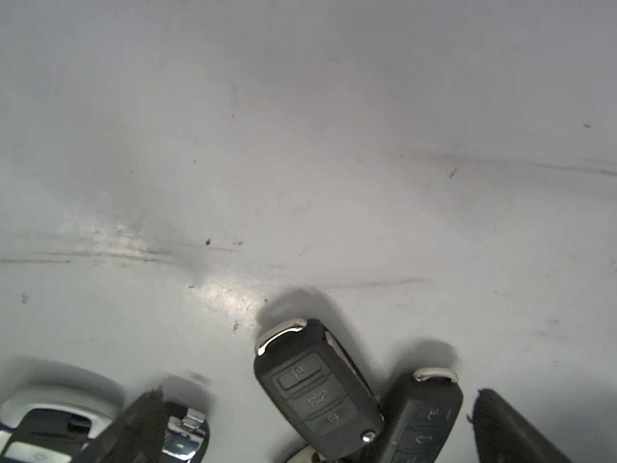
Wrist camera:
Query: Who's farther from the camera here, pixel column 367, row 319 or pixel column 307, row 78?
Result: pixel column 367, row 319
Query: Depth estimate for the silver-trimmed key at column 33, row 435, please. Report lengths in centimeters.
Result: 12.4 cm
Query: Estimate how far from the lens pixel column 488, row 32 is. Report lengths in centimeters.
Result: 10.2 cm
